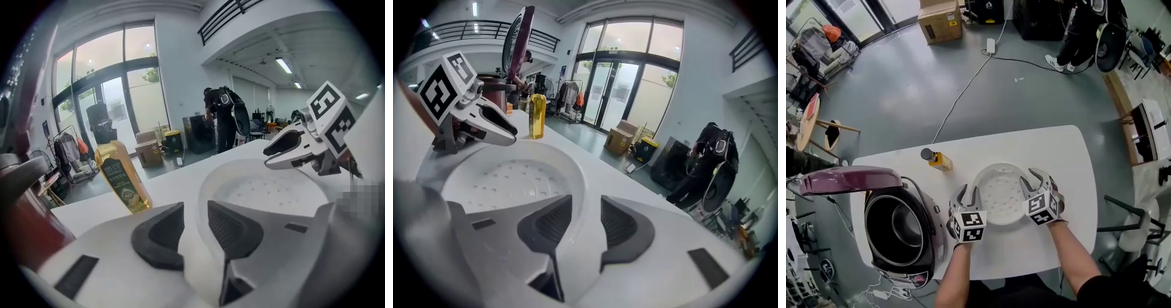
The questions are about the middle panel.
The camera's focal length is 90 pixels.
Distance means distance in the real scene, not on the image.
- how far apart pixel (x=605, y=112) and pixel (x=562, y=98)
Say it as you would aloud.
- five feet
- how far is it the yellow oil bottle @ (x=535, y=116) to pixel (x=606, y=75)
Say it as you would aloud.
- eleven feet
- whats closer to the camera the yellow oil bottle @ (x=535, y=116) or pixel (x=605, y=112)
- the yellow oil bottle @ (x=535, y=116)
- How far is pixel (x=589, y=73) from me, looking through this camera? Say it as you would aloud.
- nine feet
